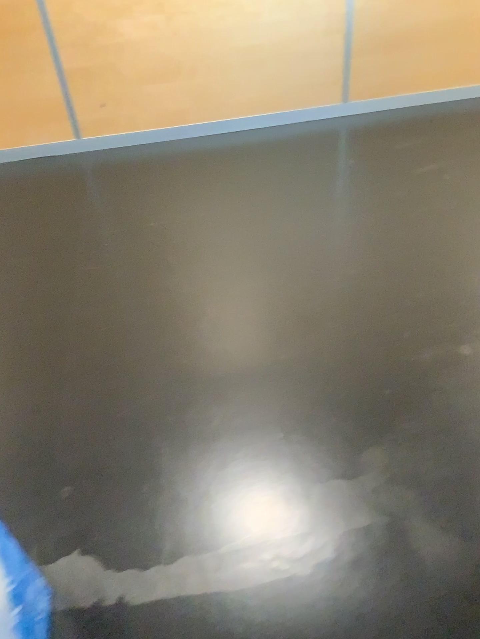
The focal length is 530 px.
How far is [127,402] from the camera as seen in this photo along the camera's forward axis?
1.72m

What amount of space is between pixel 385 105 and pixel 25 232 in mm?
2281

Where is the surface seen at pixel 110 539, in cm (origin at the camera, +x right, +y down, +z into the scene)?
(-33, 59, 137)

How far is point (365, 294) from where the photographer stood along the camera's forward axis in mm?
2037

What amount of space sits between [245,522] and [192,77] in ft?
8.38

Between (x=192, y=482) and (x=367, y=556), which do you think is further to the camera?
(x=192, y=482)

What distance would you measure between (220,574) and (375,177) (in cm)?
211

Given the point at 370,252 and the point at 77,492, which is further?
the point at 370,252

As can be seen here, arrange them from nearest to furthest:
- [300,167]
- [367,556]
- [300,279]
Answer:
[367,556]
[300,279]
[300,167]

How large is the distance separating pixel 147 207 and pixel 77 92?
36.5 inches

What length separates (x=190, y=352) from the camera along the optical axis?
1.87 m

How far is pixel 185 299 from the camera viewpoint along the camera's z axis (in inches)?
82.3

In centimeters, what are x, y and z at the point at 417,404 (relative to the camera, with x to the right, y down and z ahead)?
(55, 28, 163)

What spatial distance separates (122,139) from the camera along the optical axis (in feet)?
10.6

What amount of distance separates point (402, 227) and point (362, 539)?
4.84 ft

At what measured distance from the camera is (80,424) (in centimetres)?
166

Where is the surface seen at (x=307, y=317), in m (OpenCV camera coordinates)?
(0.25, 0.02, 1.96)

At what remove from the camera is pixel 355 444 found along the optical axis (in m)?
1.54

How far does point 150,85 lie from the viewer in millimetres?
3055

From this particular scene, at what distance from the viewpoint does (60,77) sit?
2953mm

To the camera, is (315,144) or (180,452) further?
(315,144)

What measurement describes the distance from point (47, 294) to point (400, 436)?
58.0 inches

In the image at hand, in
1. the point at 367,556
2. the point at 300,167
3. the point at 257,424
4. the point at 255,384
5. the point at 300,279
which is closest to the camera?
the point at 367,556
